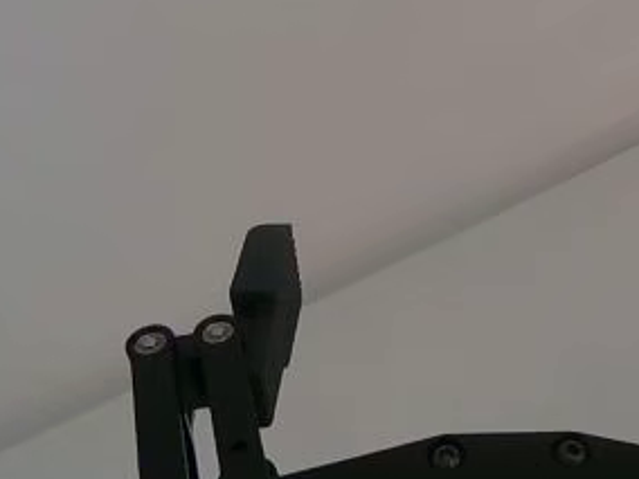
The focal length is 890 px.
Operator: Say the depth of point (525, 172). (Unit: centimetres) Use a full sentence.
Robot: From the lens, point (525, 172) is about 41.6 cm away.
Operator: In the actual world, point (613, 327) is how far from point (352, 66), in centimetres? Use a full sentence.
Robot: A string stretched from point (613, 327) to point (352, 66) would measure 14.8 cm.
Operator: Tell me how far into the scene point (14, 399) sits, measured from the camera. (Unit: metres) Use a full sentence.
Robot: From where the picture was taken, point (14, 399) is about 0.380 m away.
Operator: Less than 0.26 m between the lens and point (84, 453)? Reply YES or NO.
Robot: NO.
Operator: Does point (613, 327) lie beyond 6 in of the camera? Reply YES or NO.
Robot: YES.
